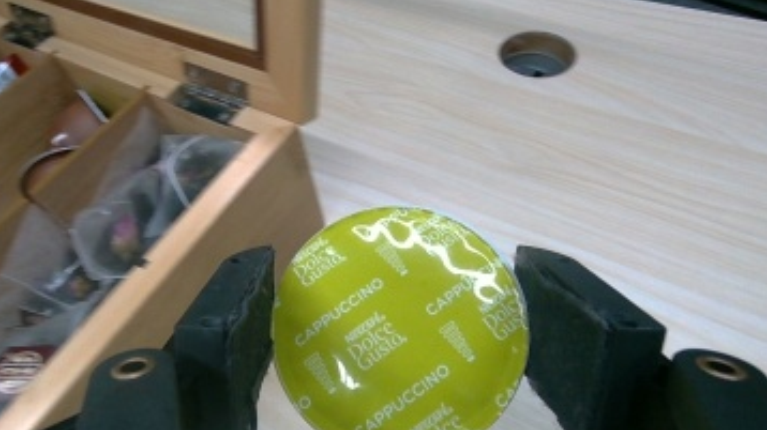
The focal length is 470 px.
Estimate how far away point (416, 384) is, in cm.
7.8
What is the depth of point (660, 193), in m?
0.241
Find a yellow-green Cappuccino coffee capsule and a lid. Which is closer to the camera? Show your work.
Yellow-green Cappuccino coffee capsule: pixel (399, 324), depth ≈ 8.1 cm
Lid: pixel (193, 31), depth ≈ 20.6 cm
Comparison: 8.1 < 20.6
Closer to the camera: yellow-green Cappuccino coffee capsule
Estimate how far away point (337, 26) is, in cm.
35.2
